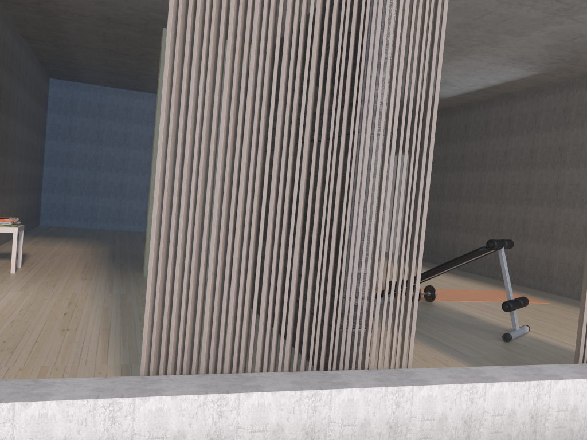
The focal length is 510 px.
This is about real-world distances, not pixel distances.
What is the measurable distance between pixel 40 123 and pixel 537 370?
29.2 ft

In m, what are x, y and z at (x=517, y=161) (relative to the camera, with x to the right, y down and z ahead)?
(3.23, -0.84, 7.31)

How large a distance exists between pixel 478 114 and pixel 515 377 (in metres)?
6.85

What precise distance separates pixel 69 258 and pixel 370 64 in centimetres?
504

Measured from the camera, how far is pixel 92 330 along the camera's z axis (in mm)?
3147

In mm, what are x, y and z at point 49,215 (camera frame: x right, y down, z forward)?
(-4642, -82, 9652)

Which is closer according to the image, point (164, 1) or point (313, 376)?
point (313, 376)

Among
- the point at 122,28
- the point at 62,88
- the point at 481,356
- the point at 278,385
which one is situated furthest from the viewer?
the point at 62,88

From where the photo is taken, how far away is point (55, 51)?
24.4 ft

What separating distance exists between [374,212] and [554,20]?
381 centimetres

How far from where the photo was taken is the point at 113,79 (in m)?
9.12

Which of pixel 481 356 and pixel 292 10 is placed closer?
pixel 292 10

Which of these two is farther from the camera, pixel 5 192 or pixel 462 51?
pixel 5 192

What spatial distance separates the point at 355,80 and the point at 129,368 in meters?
1.76

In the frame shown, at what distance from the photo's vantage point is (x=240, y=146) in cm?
186

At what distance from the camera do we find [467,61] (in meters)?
6.15

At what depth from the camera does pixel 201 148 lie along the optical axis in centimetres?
180

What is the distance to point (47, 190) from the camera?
9617mm

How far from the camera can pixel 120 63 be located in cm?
782

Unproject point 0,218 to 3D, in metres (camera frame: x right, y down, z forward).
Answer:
(-2.85, -0.01, 4.93)

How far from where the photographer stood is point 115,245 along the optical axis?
7557mm

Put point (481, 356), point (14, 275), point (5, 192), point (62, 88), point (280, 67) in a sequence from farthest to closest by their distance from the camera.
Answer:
point (62, 88)
point (5, 192)
point (14, 275)
point (280, 67)
point (481, 356)

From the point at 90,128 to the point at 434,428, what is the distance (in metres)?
9.37
